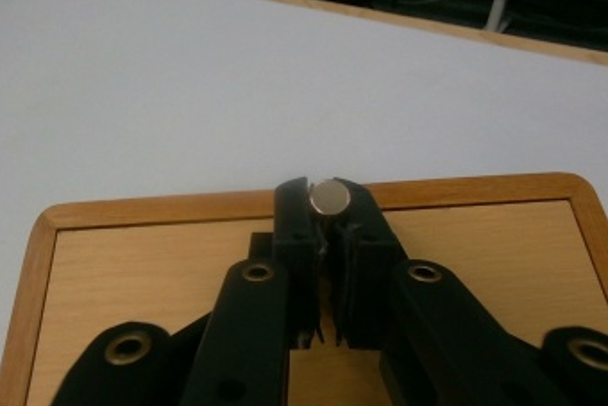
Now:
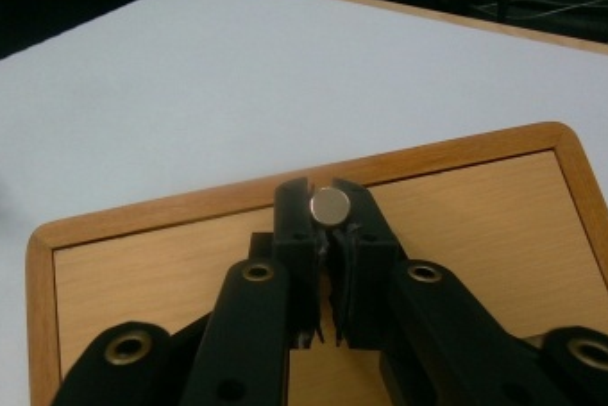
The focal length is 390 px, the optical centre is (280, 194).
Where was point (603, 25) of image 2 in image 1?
[484, 8]
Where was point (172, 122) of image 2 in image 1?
out of view
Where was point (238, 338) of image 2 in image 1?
on the gripper
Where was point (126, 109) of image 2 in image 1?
out of view
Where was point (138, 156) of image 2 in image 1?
out of view
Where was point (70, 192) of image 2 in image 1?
out of view
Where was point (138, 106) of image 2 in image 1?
out of view
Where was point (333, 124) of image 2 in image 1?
[118, 86]
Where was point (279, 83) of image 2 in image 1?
[86, 55]
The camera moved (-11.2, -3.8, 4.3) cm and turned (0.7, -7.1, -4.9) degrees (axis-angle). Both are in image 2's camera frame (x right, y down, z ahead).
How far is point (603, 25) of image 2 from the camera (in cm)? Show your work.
Match in image 1: (484, 8)
Lens distortion: small
Corrected for the turn = (484, 8) rotated by (-0.7, 7.1, 4.9) degrees = (565, 21)
Parallax in x = 565 - 603 = -38 px
Pixels from centre = 565 - 280 = 285 px
Depth = (focal length * move right - pixels from centre * move ahead) / parallax = (390 * (-11.2) - 285 * 4.3) / (-38) = (-4368 - 1225.5) / (-38) = -5593.5 / (-38) = 147.2 cm
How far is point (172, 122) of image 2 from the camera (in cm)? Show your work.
Match in image 1: out of view, so can't triangulate
Depth: about 28.5 cm
